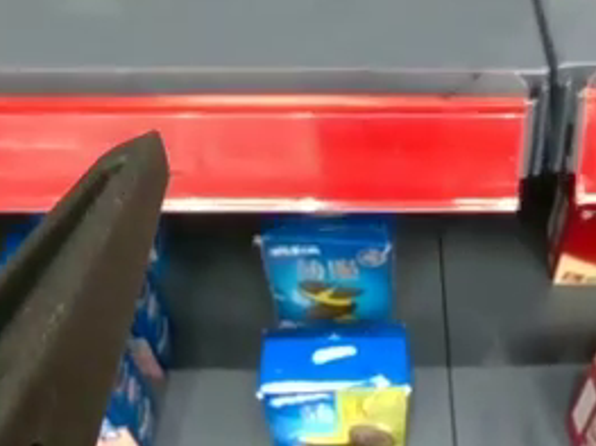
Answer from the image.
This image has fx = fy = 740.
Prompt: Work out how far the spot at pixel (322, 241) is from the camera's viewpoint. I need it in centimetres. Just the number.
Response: 57.3

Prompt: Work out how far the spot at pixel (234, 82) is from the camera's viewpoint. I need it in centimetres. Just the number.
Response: 25.1

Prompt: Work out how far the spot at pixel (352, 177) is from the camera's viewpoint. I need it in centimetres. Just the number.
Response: 25.7

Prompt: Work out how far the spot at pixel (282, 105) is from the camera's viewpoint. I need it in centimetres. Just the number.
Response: 24.7

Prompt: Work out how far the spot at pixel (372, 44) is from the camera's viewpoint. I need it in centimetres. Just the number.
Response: 25.1

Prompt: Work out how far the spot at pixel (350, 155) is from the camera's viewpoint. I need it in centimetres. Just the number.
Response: 25.2

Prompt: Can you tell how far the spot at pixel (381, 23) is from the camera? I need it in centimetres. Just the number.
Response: 25.8

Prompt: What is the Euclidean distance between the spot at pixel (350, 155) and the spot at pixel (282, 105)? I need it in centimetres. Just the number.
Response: 2.8

